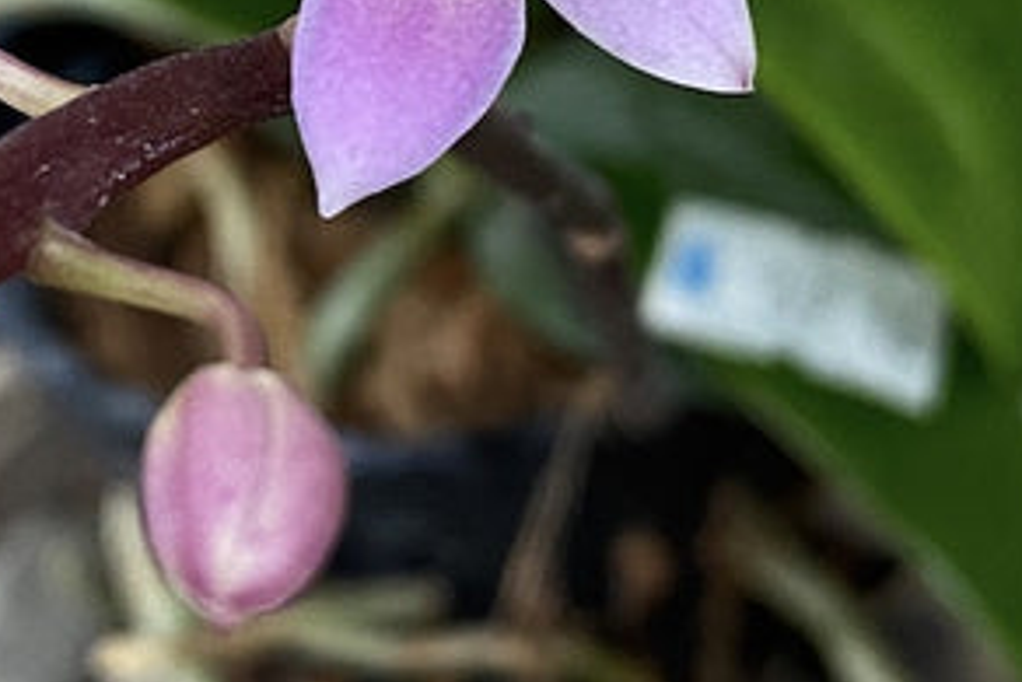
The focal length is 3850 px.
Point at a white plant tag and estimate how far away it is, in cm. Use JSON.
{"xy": [799, 302], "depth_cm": 23.0}
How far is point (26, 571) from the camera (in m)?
0.29
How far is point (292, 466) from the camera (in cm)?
15.6
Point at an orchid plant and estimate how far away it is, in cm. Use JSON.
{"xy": [358, 57], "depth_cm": 15.2}
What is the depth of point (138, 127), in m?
0.16
